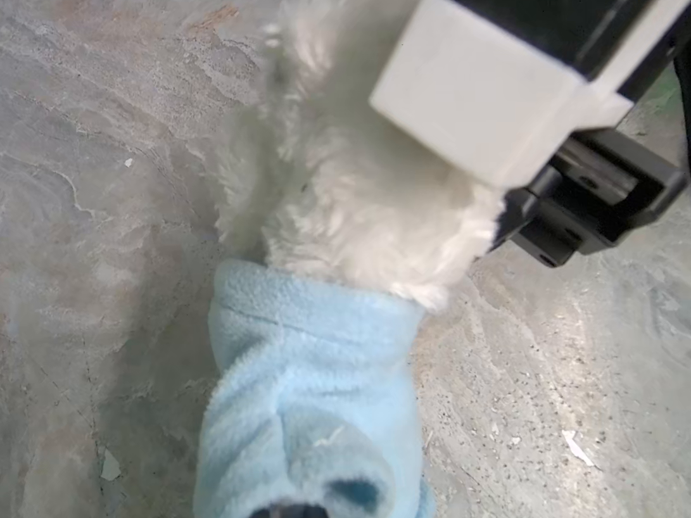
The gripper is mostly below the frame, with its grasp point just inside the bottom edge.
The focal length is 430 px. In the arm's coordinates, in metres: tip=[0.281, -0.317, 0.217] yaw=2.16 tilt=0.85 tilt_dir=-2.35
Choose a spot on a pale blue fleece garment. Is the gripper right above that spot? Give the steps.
Pale blue fleece garment: at (312, 421)
Going straight down, the gripper lands at: (280, 517)
Offset right in the image: about 0.007 m
Offset up in the image: about 0.019 m
Image right, in the arm's axes = (cos(yaw), sin(yaw)) = (cos(2.16), sin(2.16)) = (-0.556, 0.831)
Image up, in the arm's axes = (-sin(yaw), cos(yaw)) = (-0.831, -0.556)
Move = offset right * image right + offset up * image up = 0.007 * (-0.556, 0.831) + 0.019 * (-0.831, -0.556) = (-0.020, -0.005) m
Target = tip + move = (0.281, -0.317) + (-0.020, -0.005) = (0.261, -0.322) m
Distance to move = sqrt((-0.020)^2 + (-0.005)^2) = 0.021 m
Lined up (within 0.02 m)? 0.021 >= 0.02, so no
